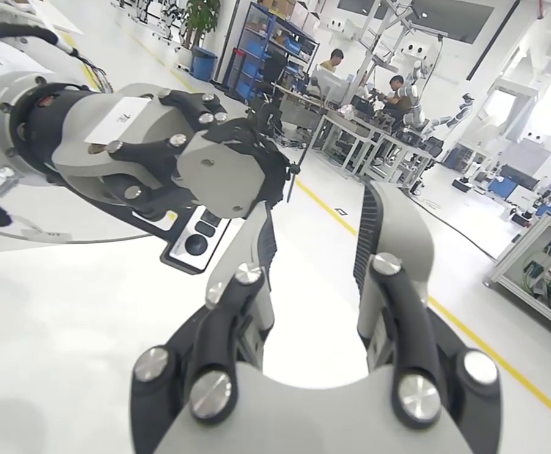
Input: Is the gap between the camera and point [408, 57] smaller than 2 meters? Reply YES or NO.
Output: NO
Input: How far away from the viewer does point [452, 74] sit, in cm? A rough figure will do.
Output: around 464 centimeters
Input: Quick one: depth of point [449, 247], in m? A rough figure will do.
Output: around 3.06 meters
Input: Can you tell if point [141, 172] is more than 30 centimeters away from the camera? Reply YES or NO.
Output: NO
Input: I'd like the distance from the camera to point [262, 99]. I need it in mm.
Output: around 3867 millimeters
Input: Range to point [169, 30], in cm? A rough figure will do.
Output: around 534 centimeters
